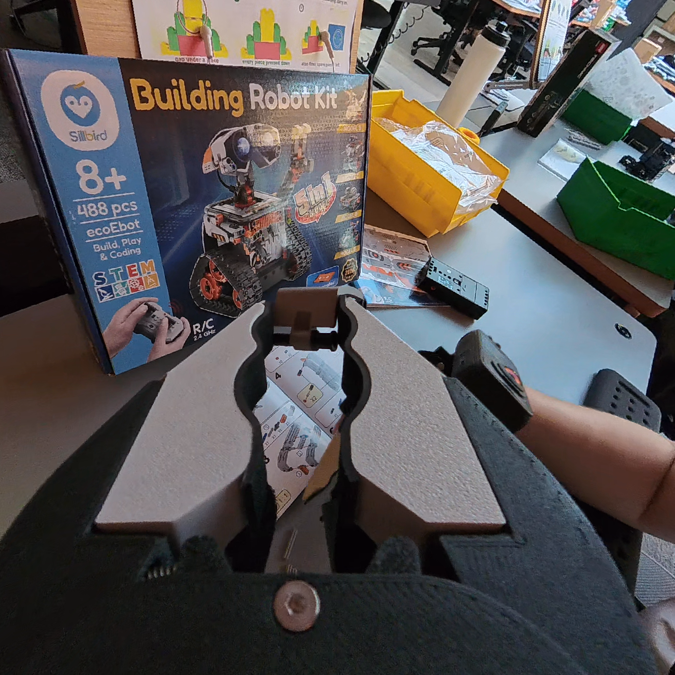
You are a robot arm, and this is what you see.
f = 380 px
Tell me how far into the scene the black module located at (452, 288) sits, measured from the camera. It's 58.1 centimetres away.
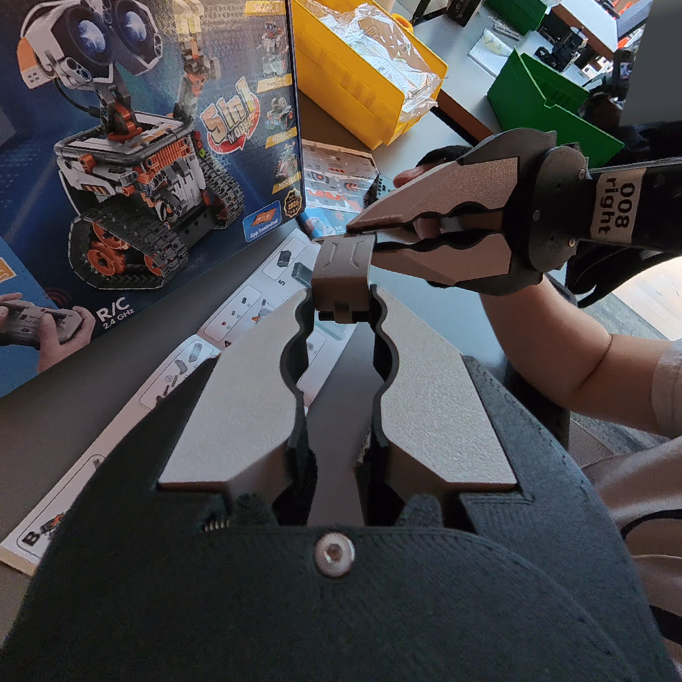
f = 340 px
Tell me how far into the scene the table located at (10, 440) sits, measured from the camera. It's 23.1 centimetres away.
